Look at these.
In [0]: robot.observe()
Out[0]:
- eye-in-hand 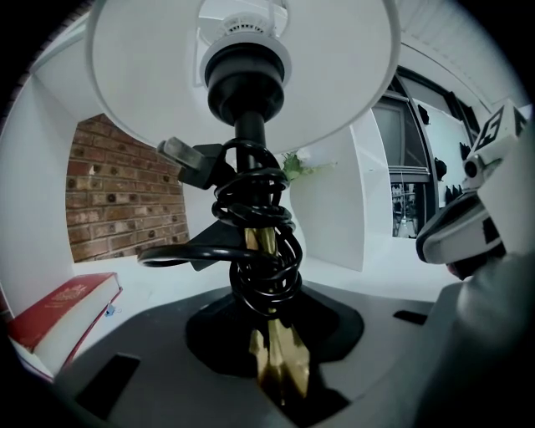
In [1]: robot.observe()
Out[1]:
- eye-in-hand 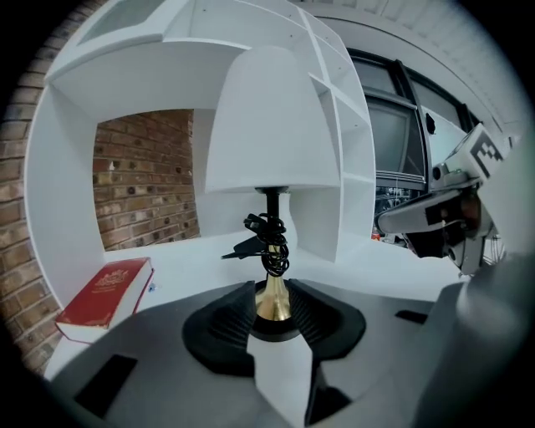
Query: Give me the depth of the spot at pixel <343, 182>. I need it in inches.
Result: Roughly 11.5 inches.
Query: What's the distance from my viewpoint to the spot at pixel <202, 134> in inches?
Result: Roughly 28.4 inches.
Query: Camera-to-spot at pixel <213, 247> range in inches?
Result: Roughly 14.8 inches.
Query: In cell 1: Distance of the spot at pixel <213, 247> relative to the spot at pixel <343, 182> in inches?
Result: Roughly 16.6 inches.
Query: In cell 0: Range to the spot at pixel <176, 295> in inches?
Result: Roughly 7.6 inches.
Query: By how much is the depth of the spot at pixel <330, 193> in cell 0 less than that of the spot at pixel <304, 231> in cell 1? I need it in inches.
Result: 6.9 inches.
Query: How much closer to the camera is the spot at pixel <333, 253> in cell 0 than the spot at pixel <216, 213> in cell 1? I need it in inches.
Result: 21.5 inches.
